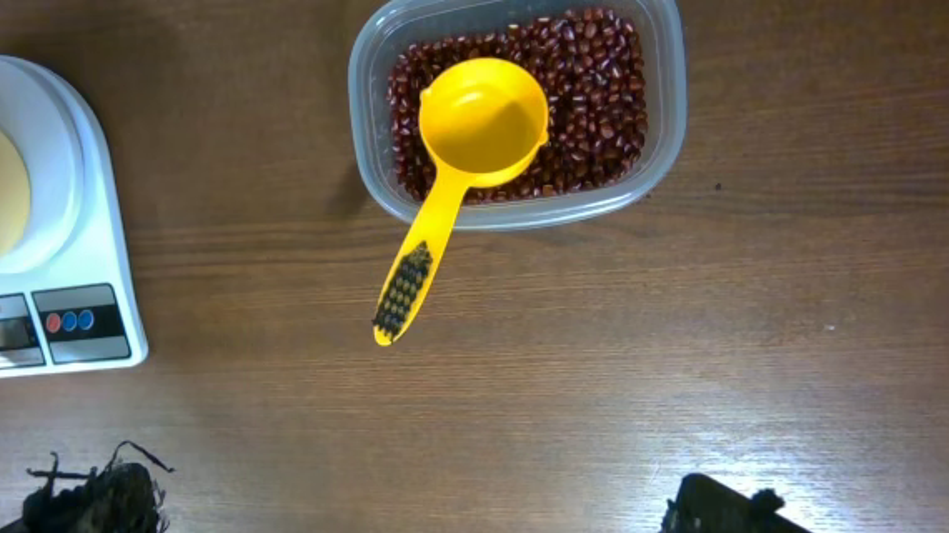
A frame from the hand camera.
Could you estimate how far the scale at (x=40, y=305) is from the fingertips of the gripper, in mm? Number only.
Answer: 400
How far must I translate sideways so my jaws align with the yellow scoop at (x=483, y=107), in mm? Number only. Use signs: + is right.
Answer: 33
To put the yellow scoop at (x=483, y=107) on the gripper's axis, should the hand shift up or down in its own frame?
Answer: up
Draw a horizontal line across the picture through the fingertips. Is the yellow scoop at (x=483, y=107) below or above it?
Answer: above
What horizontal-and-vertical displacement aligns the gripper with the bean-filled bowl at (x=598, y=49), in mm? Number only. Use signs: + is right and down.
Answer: [91, -73]
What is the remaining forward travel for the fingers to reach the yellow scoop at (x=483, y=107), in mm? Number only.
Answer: 226
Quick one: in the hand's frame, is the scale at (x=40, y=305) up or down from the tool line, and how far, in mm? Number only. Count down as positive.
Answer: 94
